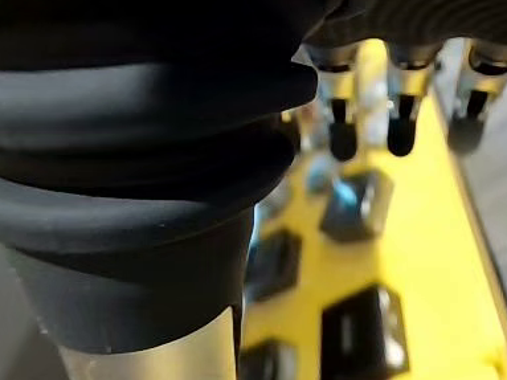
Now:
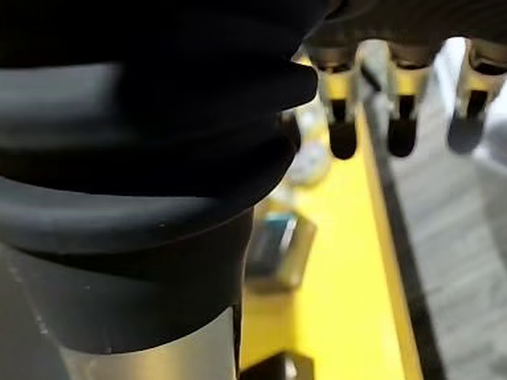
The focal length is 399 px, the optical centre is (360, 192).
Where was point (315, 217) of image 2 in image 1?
[393, 175]
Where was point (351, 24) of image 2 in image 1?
on the gripper
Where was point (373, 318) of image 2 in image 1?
[460, 255]
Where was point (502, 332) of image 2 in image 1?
out of view
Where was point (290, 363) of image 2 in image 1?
[383, 292]
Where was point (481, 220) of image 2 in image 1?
out of view
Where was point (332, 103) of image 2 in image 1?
on the gripper
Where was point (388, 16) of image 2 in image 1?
on the gripper
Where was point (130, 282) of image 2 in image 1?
on the gripper
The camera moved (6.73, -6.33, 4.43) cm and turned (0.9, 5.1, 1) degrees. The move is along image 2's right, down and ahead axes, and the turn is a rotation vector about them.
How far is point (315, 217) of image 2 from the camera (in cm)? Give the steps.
In image 1: (393, 175)
Lens distortion: small
Corrected for the turn = (393, 175) rotated by (-0.9, -5.1, -1) degrees = (357, 181)
Parallax in x = 357 - 315 = 42 px
Pixels from centre = 357 - 360 = -3 px
Depth = (focal length * move right - pixels from centre * move ahead) / parallax = (399 * 6.73 - (-3) * 4.43) / 42 = (2685.27 - (-13.29)) / 42 = 2698.56 / 42 = 64.3 cm
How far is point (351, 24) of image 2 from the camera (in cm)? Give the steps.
In image 1: it moves with the camera, so can't triangulate
Depth by eye: about 8.0 cm
